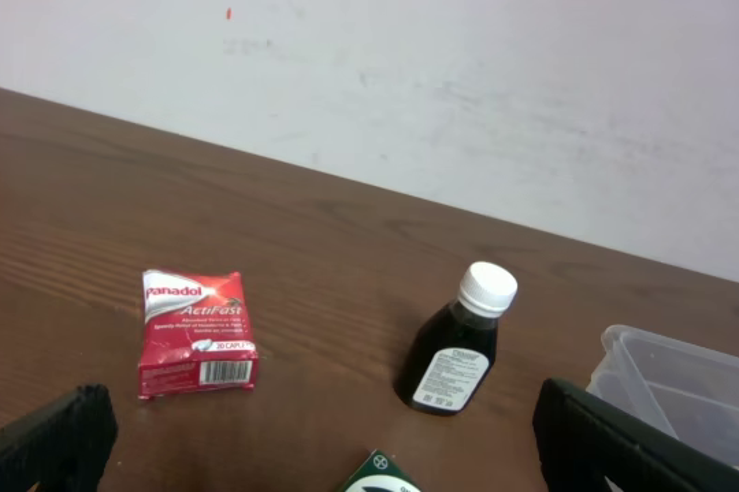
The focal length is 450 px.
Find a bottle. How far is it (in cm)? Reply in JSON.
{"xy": [452, 354], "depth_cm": 27.6}
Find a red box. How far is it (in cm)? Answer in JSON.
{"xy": [199, 357], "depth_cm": 26.5}
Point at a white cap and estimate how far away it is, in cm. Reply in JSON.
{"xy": [489, 286], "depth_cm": 25.5}
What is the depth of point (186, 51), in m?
0.563
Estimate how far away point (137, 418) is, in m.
0.259
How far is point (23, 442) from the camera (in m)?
0.068
